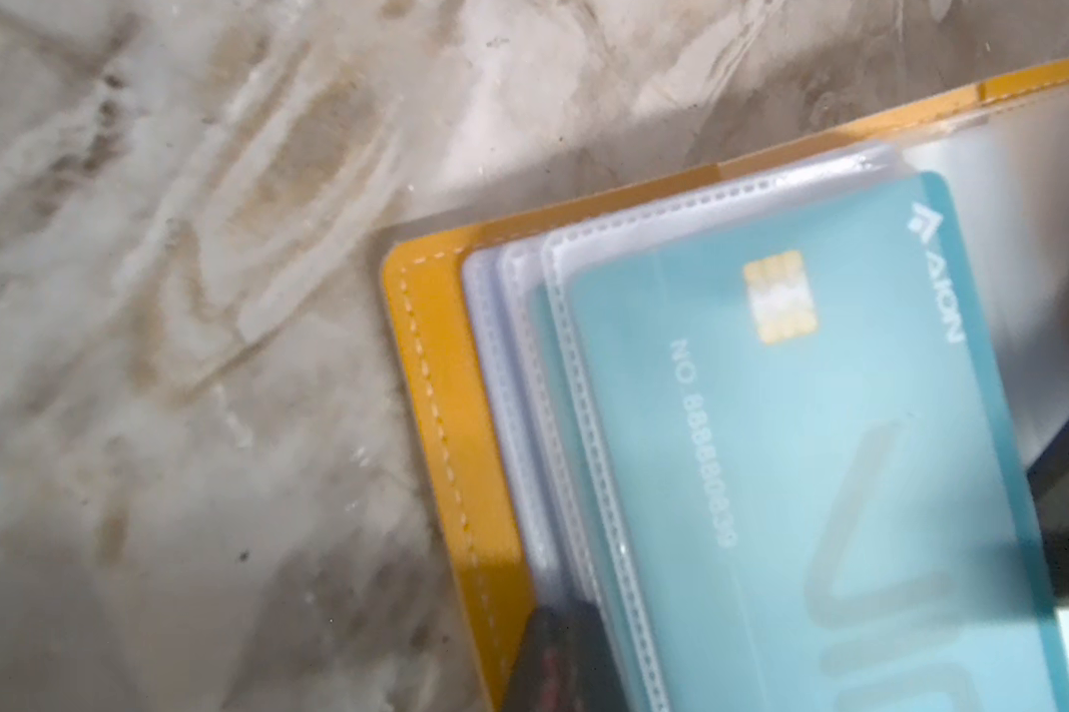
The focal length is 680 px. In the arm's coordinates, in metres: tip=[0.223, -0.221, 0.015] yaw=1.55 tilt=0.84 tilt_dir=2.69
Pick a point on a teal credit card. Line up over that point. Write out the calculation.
Teal credit card: at (811, 467)
Spot straight below the gripper: (532, 646)
Gap right in the image ≈ 0.027 m
Gap up in the image ≈ 0.024 m
Image right, in the arm's axes = (cos(yaw), sin(yaw)) = (cos(1.55), sin(1.55)) = (0.021, 1.000)
Image up, in the arm's axes = (-sin(yaw), cos(yaw)) = (-1.000, 0.021)
Move = gap right × image right + gap up × image up = 0.027 × (0.021, 1.000) + 0.024 × (-1.000, 0.021) = (-0.023, 0.028) m
Goal = tip + move = (0.223, -0.221) + (-0.023, 0.028) = (0.200, -0.193) m
Distance to move = √((-0.023)² + 0.028²) = 0.036 m
Lined up already (within 0.02 m)? 0.036 ≥ 0.02, so no
